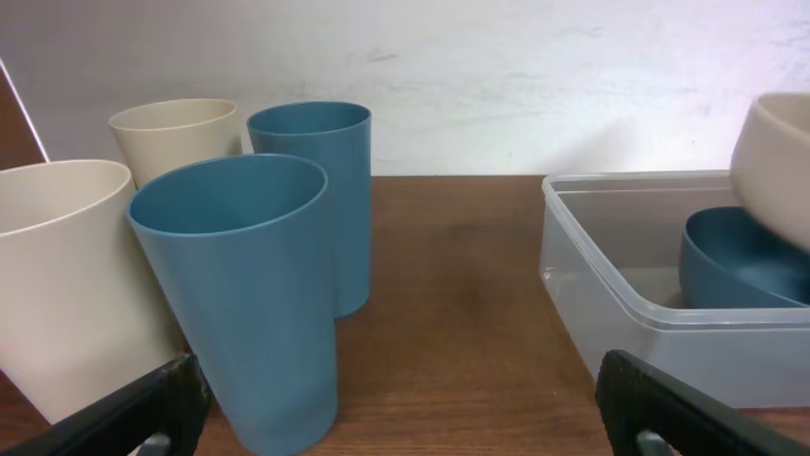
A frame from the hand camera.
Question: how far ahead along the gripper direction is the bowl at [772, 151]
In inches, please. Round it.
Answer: 7 inches

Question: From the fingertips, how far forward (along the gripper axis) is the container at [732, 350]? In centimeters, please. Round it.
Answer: 11 centimeters

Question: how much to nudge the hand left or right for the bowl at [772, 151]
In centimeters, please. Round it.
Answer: Right 22 centimeters

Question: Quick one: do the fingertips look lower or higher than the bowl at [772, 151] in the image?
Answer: Lower

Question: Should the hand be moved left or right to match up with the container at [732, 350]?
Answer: Right

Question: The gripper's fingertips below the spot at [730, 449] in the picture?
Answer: No

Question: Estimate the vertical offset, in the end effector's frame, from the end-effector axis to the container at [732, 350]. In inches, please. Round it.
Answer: Down 4 inches

